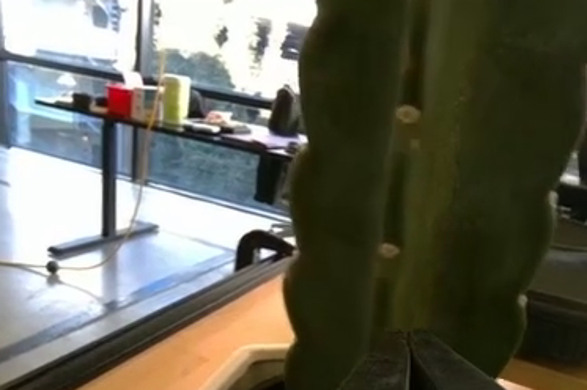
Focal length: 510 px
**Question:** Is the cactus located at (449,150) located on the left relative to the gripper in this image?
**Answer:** No

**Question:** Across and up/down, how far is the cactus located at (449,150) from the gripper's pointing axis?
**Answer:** 13 mm to the right, then 41 mm up

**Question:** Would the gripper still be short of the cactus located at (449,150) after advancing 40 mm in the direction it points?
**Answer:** No

